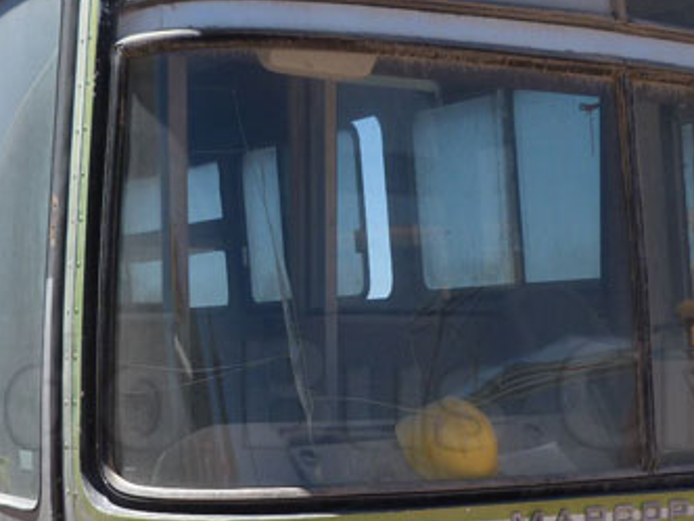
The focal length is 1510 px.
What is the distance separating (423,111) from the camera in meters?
3.72

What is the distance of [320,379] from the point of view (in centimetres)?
350

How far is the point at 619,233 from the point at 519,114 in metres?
0.41

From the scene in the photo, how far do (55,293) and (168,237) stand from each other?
0.39m

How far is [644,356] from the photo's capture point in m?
3.92

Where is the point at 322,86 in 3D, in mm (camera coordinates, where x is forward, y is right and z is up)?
(3620, -58, 409)

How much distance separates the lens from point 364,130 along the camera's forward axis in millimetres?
3646

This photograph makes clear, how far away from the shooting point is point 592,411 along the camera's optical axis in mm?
3839

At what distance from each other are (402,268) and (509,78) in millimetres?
575

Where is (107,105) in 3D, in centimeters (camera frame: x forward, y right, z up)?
(359, -57, 37)

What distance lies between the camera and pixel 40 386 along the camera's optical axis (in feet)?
12.3

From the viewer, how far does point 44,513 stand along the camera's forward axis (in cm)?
368

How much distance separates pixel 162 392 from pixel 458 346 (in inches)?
29.3

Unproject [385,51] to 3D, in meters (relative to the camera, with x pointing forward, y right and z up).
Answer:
(3.67, 0.09, 0.50)

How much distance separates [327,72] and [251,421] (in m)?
0.85

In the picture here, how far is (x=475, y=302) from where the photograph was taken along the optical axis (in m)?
3.74

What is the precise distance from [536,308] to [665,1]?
96cm

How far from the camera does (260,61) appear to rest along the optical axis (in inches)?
141
